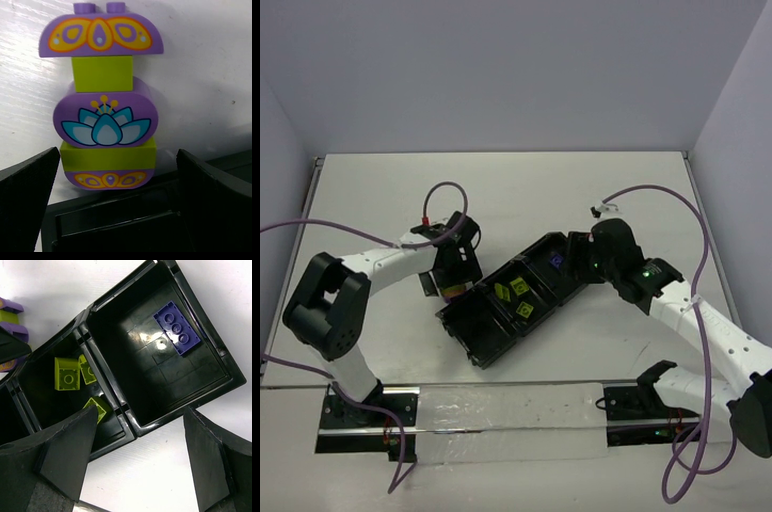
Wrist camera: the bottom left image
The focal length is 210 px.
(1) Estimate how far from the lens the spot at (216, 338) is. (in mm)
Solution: roughly 176 mm
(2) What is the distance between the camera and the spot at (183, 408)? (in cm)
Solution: roughly 19.4 cm
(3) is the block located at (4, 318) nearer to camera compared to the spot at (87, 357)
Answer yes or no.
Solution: no
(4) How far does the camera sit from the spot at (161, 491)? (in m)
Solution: roughly 0.292 m
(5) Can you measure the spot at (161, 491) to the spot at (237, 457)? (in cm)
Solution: roughly 26.8 cm
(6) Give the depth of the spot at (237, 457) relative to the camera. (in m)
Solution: roughly 0.058 m
